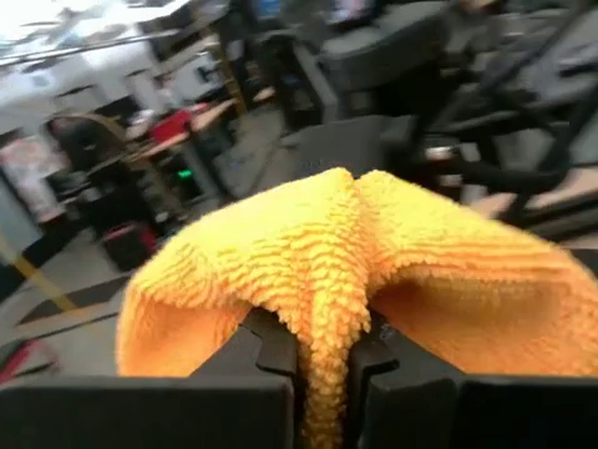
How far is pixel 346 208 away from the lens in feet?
0.314

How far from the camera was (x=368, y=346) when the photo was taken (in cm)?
6.8

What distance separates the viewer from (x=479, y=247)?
98 millimetres

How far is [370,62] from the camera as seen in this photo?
0.224m

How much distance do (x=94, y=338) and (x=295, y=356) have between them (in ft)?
10.764

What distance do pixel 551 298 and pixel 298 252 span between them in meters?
0.063

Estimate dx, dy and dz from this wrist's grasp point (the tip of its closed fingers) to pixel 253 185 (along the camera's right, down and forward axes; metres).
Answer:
(-0.488, -0.433, 4.125)

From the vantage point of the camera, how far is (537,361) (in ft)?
0.339

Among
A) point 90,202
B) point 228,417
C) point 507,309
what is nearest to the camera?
point 228,417

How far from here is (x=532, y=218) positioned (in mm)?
602

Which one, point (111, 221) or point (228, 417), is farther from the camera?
point (111, 221)

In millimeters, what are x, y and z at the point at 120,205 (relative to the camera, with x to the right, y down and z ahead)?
(-1800, -195, 3910)

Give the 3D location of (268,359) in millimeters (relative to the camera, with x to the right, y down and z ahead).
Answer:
(-5, 21, 62)

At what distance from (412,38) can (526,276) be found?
16.6cm

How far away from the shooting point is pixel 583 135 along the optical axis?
50.3cm

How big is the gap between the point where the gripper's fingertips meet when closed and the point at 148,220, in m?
4.162

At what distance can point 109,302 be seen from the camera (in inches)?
129.96

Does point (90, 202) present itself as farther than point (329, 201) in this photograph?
Yes

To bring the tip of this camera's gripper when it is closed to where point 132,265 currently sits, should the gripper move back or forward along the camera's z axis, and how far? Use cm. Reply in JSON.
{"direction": "forward", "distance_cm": 373.5}

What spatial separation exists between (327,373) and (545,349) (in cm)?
6.4

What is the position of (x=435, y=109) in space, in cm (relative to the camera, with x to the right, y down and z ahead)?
(7.6, -6.5, 23.5)

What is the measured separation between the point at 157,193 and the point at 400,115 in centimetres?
417.5

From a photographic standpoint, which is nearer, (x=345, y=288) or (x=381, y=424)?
(x=381, y=424)

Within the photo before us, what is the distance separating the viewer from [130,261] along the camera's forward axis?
3829 mm

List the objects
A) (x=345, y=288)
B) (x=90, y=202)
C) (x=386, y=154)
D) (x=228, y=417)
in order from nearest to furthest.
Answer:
(x=228, y=417) → (x=345, y=288) → (x=386, y=154) → (x=90, y=202)

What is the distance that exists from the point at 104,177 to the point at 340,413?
4.238 meters

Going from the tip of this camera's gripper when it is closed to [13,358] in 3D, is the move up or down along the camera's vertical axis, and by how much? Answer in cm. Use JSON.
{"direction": "down", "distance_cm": 85.6}
